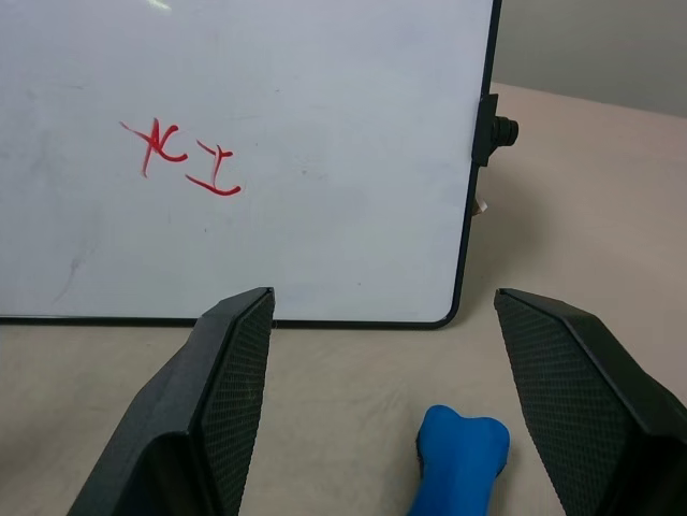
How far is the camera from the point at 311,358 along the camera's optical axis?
213 mm

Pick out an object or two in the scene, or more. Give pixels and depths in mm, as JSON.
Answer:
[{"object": "eraser", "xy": [461, 460], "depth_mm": 159}]

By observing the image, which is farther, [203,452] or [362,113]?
[362,113]

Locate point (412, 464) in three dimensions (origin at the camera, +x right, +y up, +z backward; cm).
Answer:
(3.1, -8.7, -17.7)

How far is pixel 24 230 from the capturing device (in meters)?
0.195

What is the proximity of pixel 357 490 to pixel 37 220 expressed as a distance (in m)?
0.186

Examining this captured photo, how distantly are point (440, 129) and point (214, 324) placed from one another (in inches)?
6.79

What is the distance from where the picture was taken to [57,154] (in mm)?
188

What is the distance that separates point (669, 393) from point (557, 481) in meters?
0.026

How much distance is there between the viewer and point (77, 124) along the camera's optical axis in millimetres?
186

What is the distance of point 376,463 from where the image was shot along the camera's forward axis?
175 mm

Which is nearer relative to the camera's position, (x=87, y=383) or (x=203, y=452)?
(x=203, y=452)

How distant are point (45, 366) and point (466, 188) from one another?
0.731 feet

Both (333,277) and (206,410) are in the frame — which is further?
(333,277)

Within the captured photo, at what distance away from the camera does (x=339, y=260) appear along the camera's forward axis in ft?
0.731

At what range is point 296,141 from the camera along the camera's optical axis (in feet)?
0.666

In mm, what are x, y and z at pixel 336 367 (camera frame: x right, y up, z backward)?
(-1, -54, -211)

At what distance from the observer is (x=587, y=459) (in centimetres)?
6.7
